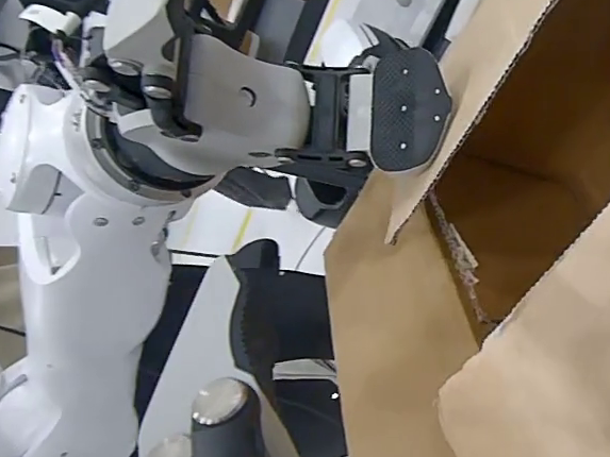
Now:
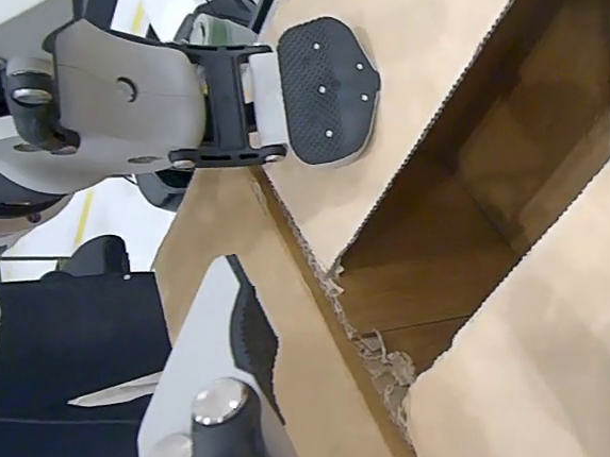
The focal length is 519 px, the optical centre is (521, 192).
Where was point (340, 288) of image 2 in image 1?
[475, 279]
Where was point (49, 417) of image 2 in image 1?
hidden
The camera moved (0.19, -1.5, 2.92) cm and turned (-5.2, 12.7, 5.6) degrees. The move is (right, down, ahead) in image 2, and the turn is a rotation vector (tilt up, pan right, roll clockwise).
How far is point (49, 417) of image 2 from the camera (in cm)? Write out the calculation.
In image 1: hidden, so can't triangulate
Depth by eye ≈ 59.8 cm
